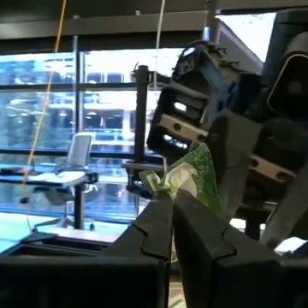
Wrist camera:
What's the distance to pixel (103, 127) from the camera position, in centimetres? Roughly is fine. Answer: 334 cm, roughly.
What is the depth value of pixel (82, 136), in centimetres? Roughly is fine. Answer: Its depth is about 309 cm.
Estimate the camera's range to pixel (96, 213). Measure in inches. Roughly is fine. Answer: Close to 129 in.
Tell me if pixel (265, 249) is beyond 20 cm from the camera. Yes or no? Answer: no
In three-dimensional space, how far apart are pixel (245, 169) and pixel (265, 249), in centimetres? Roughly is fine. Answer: Somewhere around 12 cm.
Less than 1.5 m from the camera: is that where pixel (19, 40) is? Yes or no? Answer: no
